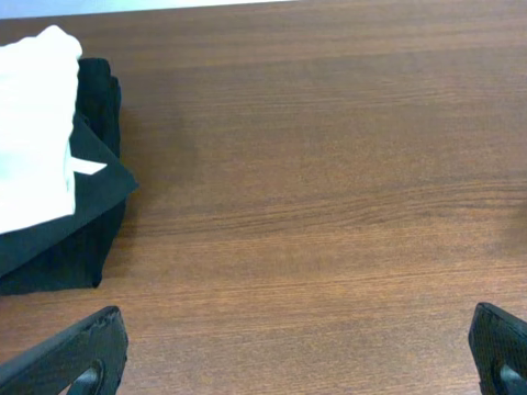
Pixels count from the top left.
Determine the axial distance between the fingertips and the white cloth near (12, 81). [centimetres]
28.1

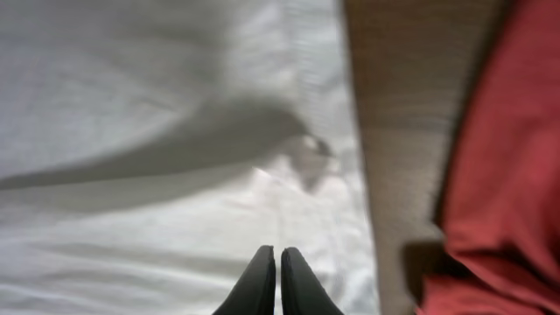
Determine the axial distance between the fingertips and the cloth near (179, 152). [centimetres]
7.5

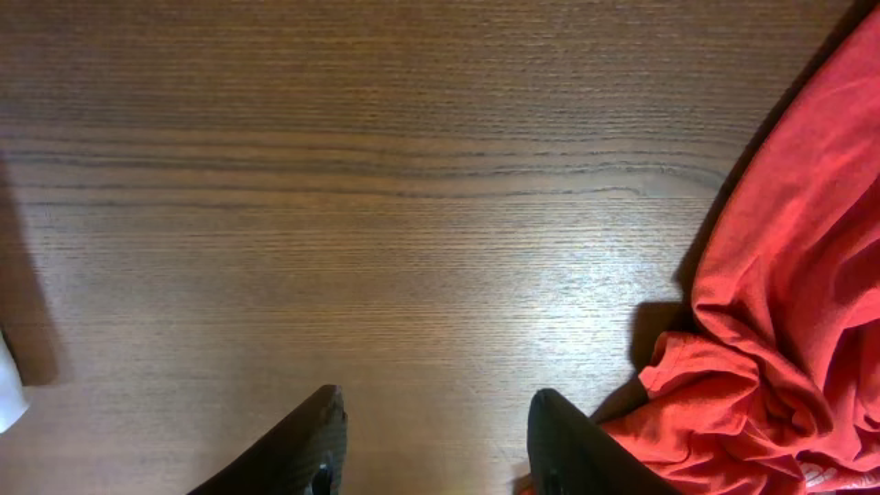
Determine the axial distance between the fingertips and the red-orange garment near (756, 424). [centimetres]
11.5

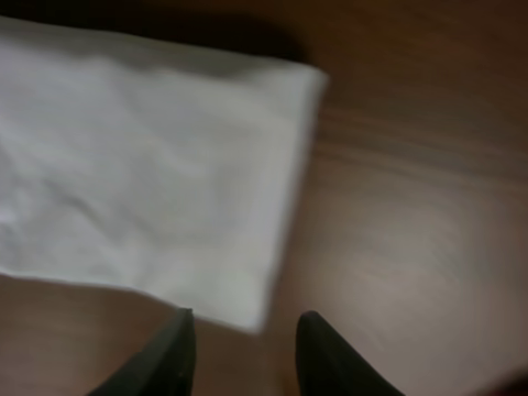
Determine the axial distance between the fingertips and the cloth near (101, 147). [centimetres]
12.8

